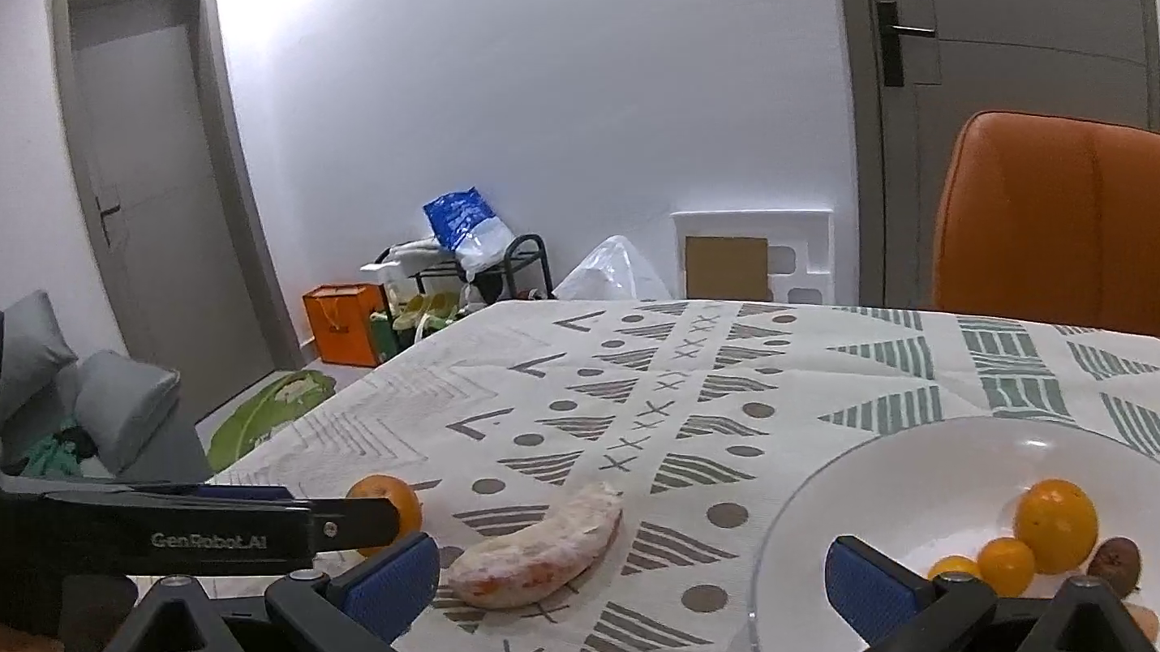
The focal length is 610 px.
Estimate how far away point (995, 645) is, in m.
0.07
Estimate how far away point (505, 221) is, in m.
1.98
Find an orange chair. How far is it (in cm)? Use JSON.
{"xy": [1091, 232], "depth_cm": 54.3}
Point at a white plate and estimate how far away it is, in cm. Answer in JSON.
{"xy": [856, 491], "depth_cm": 23.1}
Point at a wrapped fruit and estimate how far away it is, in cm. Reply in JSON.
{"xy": [539, 556], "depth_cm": 24.0}
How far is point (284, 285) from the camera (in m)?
2.44
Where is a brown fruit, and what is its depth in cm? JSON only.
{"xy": [1117, 562], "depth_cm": 16.8}
